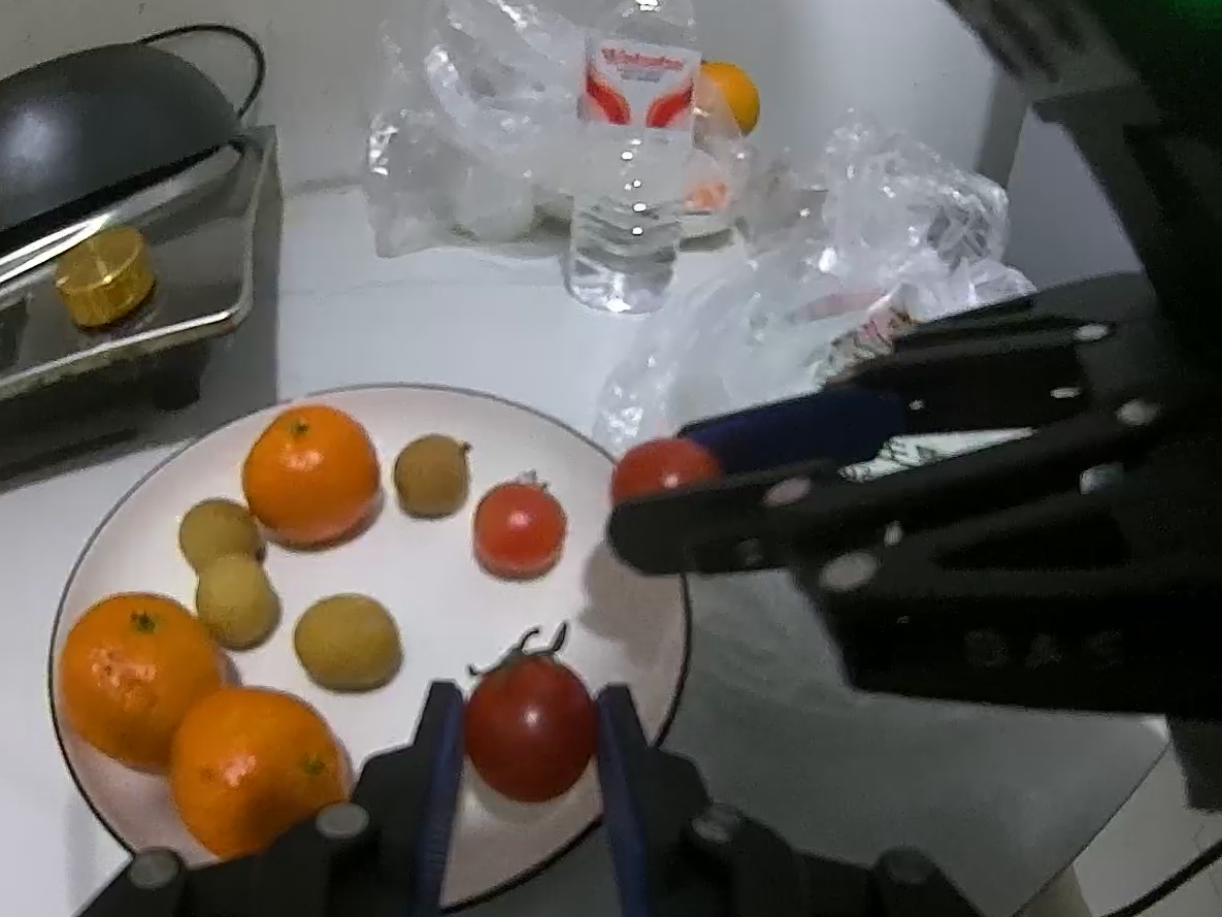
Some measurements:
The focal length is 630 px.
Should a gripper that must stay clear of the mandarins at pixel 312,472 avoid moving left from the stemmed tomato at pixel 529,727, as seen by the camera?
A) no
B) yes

B

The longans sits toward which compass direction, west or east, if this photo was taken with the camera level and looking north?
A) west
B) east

A

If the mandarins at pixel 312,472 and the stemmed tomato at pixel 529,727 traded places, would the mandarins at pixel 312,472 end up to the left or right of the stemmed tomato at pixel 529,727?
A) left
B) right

B

